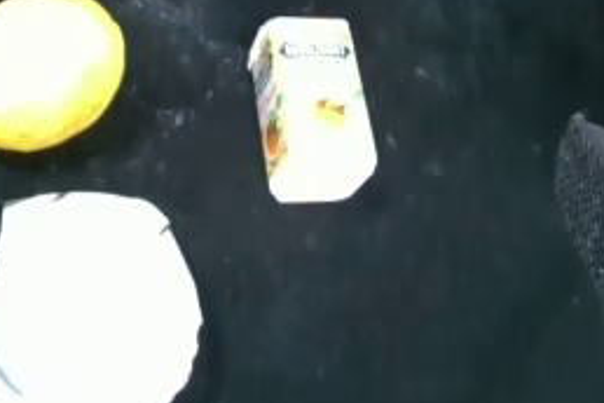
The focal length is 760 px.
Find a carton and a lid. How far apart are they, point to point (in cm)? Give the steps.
Carton: pixel (317, 111), depth ≈ 34.3 cm
Lid: pixel (78, 326), depth ≈ 30.1 cm
Difference in the image plane ≈ 13.4 cm
Depth difference = 34.3 − 30.1 = 4.2 cm
Total distance = √(difference in the image plane² + depth difference²) = √(13.4² + 4.2²) = 14.0 cm
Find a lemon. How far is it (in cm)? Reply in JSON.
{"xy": [38, 69], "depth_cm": 31.4}
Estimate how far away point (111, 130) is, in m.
0.363
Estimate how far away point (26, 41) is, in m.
0.314
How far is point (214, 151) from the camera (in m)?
0.370
